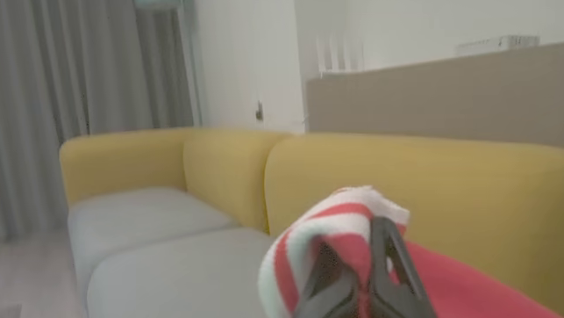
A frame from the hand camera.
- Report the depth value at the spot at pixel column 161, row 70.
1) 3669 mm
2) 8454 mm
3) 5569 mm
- 1
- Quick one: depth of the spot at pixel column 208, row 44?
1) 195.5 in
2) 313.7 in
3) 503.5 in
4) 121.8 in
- 4
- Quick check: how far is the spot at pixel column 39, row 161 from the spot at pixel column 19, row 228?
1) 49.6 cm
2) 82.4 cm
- 1
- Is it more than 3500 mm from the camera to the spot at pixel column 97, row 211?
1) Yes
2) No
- 2
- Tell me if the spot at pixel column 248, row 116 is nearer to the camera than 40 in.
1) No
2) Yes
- 1
